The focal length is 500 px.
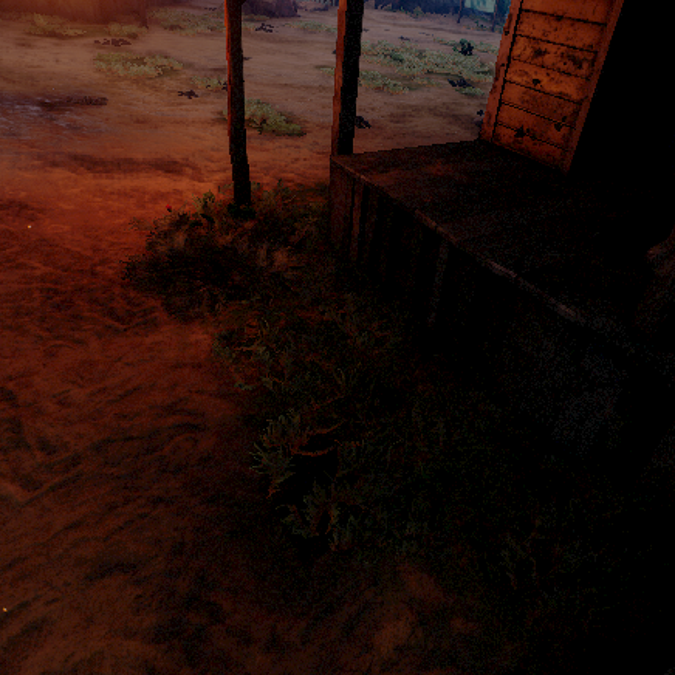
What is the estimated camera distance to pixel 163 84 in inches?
385

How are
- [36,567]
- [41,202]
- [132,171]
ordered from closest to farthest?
[36,567]
[41,202]
[132,171]

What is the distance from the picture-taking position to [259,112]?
835 cm

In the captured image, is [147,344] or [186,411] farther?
[147,344]

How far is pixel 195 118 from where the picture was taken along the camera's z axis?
817 centimetres

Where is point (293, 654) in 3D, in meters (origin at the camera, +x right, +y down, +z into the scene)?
(-0.17, 1.32, 2.30)

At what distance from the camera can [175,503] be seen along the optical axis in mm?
2828

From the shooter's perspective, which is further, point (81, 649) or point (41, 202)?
point (41, 202)

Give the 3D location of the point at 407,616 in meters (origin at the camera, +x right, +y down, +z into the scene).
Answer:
(0.34, 1.26, 2.40)

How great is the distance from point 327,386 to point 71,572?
1.66m

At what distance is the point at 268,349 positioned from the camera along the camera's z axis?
3.78 metres

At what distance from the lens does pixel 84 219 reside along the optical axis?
17.2 feet

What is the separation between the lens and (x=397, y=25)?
72.7 feet

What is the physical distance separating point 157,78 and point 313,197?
6.45 m

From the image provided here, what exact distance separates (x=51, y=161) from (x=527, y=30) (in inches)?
225

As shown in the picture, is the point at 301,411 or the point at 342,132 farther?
the point at 342,132

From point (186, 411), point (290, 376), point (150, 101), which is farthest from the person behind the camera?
point (150, 101)

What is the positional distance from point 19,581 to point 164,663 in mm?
801

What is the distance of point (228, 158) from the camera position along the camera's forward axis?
687 cm

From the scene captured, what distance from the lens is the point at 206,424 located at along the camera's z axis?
325 centimetres

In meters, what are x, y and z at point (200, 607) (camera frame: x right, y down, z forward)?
(-0.59, 1.18, 2.44)

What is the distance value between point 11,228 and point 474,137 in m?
7.27

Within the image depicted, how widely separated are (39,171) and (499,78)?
5330 millimetres
